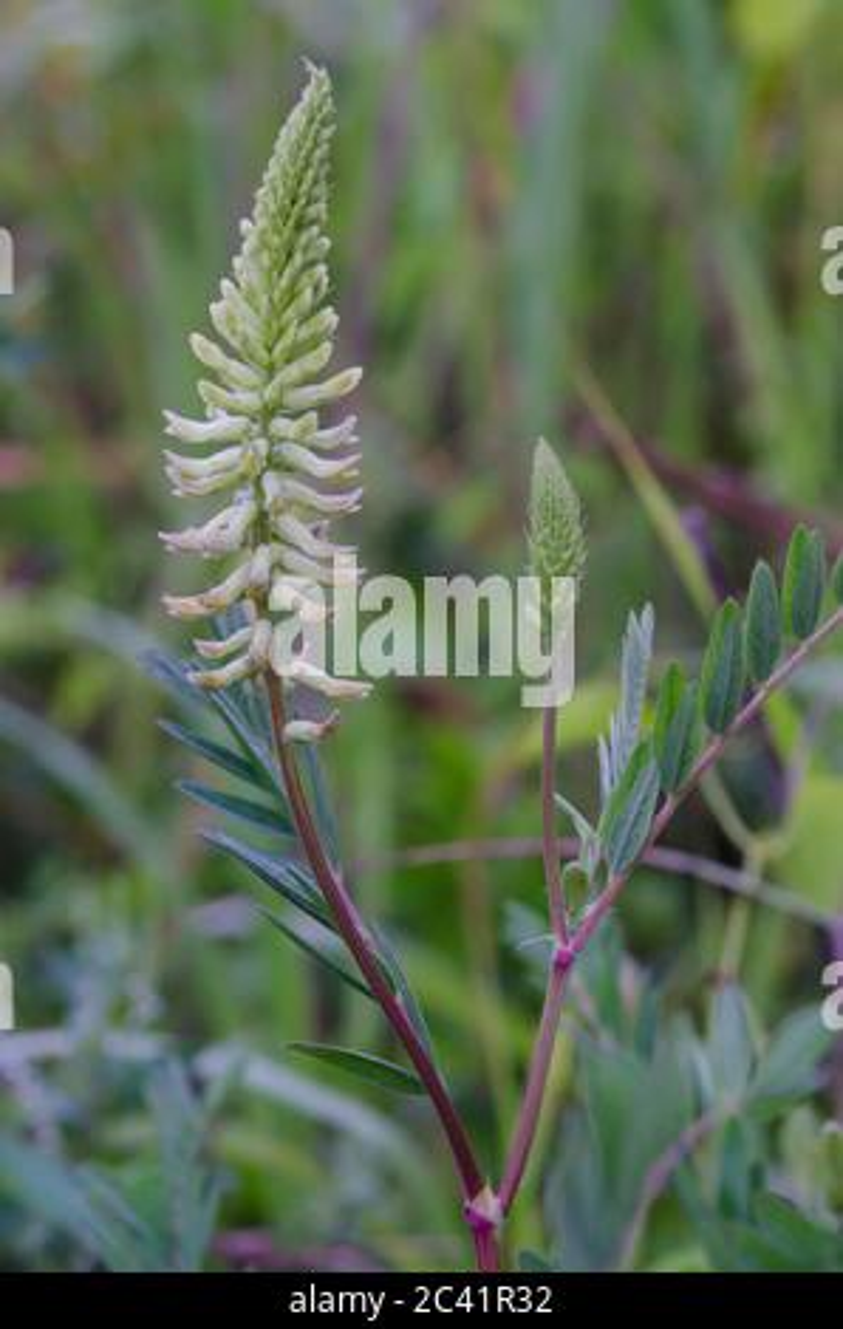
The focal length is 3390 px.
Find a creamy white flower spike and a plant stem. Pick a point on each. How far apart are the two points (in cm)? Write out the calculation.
Creamy white flower spike: pixel (270, 425), depth ≈ 51.7 cm
Plant stem: pixel (374, 979), depth ≈ 52.4 cm
Offset across the image ≈ 8.7 cm
Depth offset = 52.4 − 51.7 = 0.7 cm
Distance = √(offset across the image² + depth offset²) = √(8.7² + 0.7²) = 8.7 cm
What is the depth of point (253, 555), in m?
0.51
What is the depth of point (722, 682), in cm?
55.2
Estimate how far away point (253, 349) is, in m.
0.51
